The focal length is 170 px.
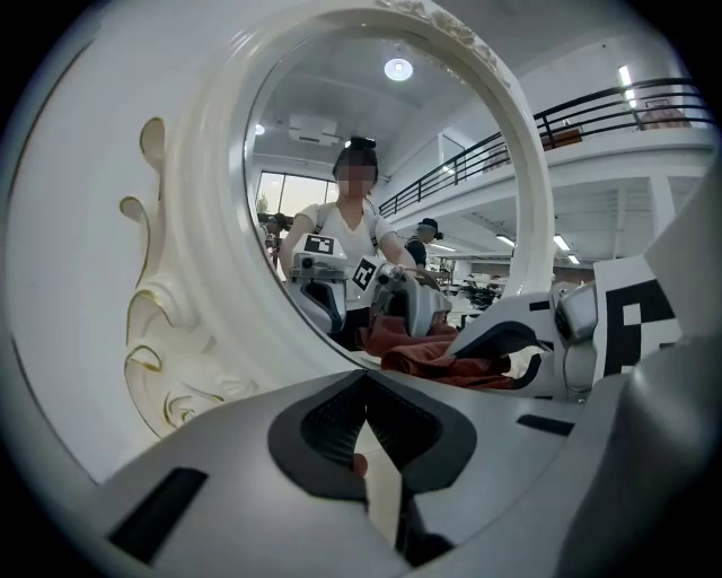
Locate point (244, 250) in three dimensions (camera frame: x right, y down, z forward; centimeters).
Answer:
(-7.8, -2.4, 9.8)

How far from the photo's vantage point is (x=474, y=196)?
2.441m

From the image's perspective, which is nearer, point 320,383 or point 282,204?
point 320,383

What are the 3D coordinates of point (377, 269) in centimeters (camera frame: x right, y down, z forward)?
(2.7, -3.1, 30.1)

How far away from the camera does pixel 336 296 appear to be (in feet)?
0.794

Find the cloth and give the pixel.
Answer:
(436,359)

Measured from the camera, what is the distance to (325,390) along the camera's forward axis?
3.08 inches

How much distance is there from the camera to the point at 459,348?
0.140m

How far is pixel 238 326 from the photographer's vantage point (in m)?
0.093

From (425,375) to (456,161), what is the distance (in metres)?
4.505

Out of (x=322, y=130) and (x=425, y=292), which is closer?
(x=425, y=292)

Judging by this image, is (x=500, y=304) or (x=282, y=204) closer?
(x=500, y=304)

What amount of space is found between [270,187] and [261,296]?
268.93 inches

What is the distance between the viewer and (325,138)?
4.115 meters

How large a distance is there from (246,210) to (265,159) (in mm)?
7037

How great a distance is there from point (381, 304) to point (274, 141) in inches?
251.24

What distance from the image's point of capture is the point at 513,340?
0.111 meters

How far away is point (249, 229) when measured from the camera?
0.105 meters
